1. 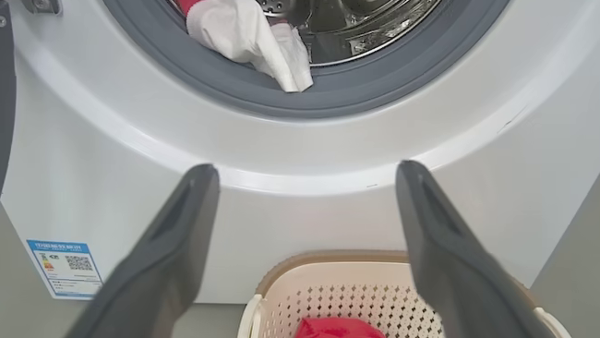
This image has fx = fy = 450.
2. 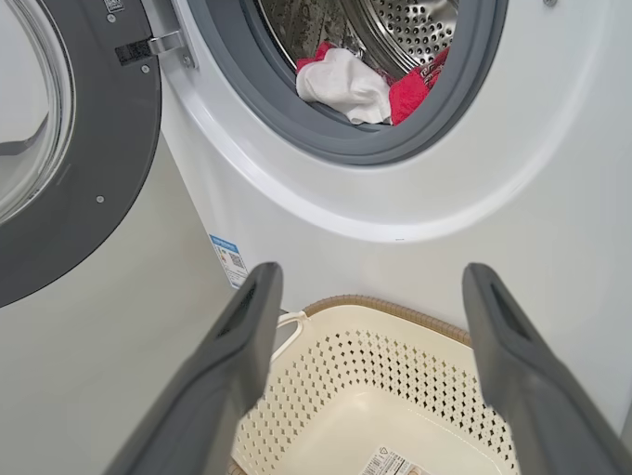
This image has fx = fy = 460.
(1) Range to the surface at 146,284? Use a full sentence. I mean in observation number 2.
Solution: The distance from the camera to the surface at 146,284 is 36.3 in.
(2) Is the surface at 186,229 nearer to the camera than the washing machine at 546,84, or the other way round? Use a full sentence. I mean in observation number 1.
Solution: Looking at the washing machine at 546,84 and the surface at 186,229, the camera sits closer to the surface at 186,229.
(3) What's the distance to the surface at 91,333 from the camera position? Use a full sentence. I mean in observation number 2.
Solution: Measured from the camera, the surface at 91,333 is 32.9 in away.
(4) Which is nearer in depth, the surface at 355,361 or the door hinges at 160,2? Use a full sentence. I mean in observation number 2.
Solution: Between the surface at 355,361 and the door hinges at 160,2, the one closer to the camera is the door hinges at 160,2.
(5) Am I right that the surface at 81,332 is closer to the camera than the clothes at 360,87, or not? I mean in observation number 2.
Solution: no
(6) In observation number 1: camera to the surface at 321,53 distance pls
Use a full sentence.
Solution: The range from the camera to the surface at 321,53 is 17.2 in.
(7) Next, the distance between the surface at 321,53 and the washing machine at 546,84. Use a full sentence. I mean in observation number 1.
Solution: The distance of the surface at 321,53 from the washing machine at 546,84 is about 8.0 in.
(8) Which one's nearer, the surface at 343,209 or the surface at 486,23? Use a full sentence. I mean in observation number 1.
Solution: Of the surface at 343,209 and the surface at 486,23, the shallower in depth is the surface at 486,23.
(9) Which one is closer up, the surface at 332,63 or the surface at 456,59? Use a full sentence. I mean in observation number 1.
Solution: Between the surface at 332,63 and the surface at 456,59, the lens is nearest to the surface at 456,59.
